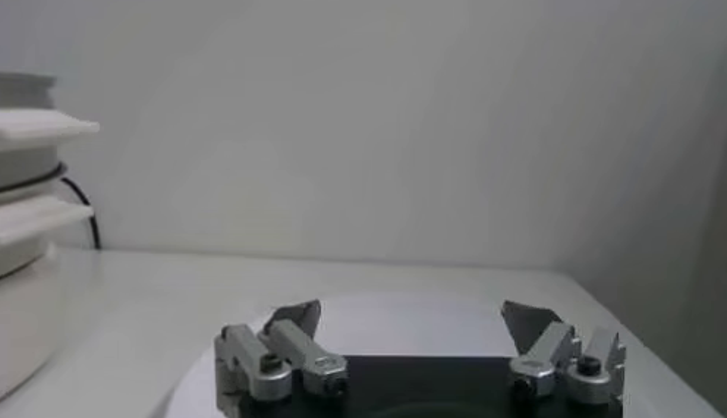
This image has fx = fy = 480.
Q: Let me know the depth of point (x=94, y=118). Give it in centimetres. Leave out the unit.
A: 62.4
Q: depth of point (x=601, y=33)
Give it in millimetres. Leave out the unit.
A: 571
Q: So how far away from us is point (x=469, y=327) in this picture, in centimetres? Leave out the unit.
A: 46.2
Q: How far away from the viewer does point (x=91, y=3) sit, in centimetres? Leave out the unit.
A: 59.4
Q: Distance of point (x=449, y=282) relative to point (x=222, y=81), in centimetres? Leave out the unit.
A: 38.0
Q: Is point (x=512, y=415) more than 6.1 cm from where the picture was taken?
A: Yes.
